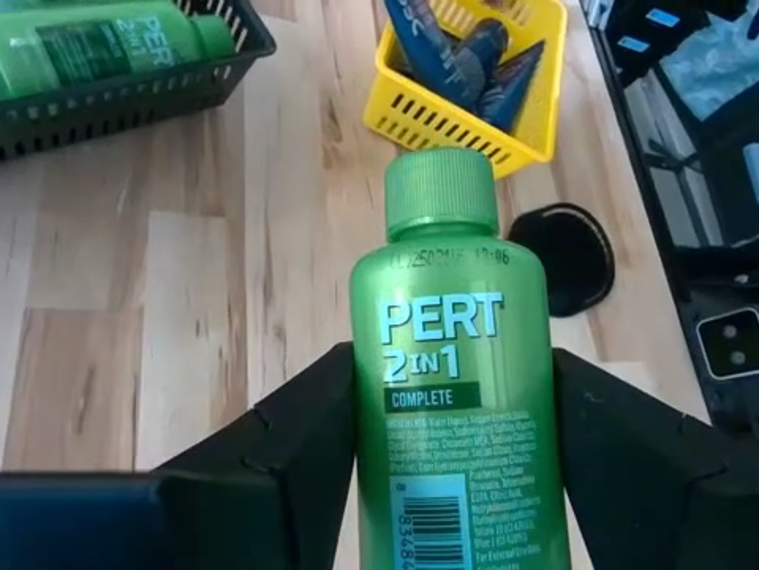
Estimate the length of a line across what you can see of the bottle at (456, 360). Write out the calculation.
Real span: about 3.5 cm
Edges: (356, 365), (551, 357)
Span in pixels = sqrt((551 - 356)^2 + (365 - 357)^2) = 195 px
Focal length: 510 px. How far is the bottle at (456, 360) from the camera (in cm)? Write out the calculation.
Distance from the camera = focal length * real span / span in pixels = 510 * 3.5 / 195 = 9.2 cm
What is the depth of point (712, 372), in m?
0.357
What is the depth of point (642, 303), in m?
0.371
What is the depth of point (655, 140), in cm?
210.5
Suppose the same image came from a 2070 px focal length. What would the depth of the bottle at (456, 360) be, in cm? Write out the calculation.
Distance from the camera = focal length * real span / span in pixels = 2070 * 3.5 / 195 = 37.2 cm
